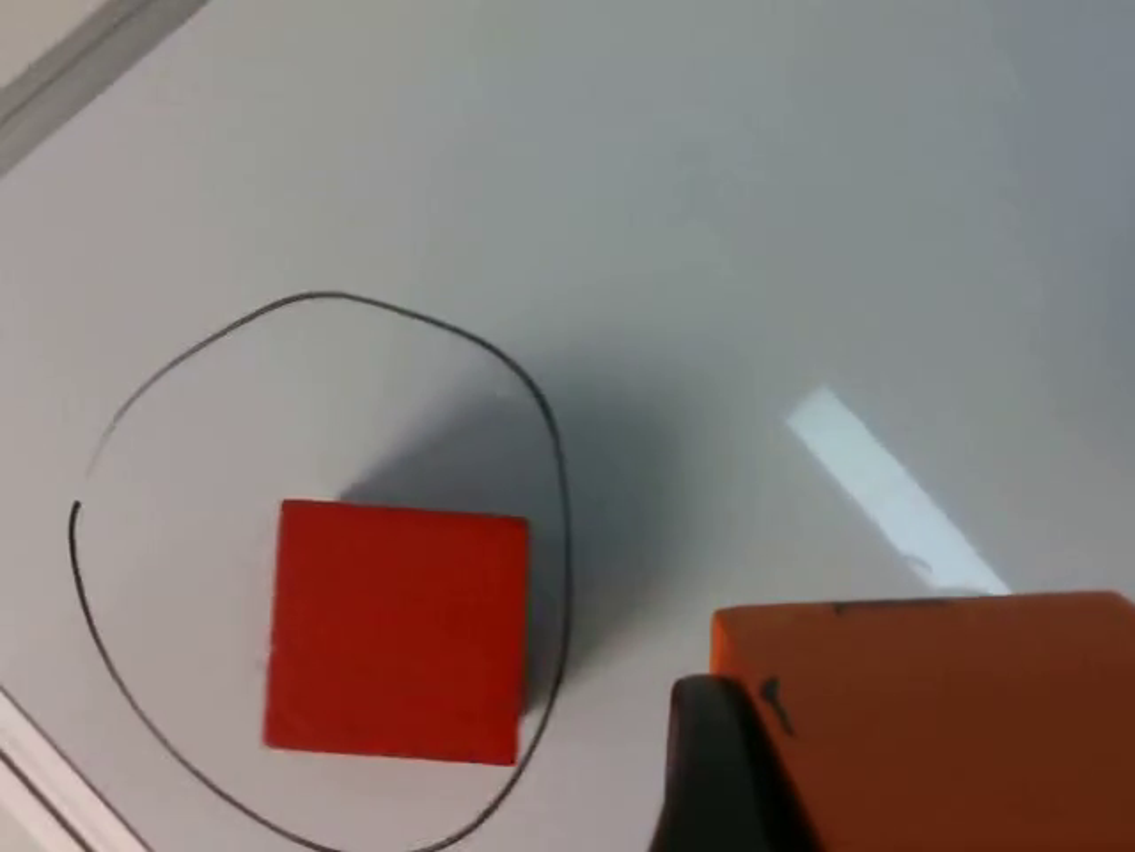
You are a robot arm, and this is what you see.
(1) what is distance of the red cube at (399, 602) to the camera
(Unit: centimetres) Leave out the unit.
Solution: 21.1
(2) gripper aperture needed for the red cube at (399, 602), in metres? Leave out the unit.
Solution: 0.048
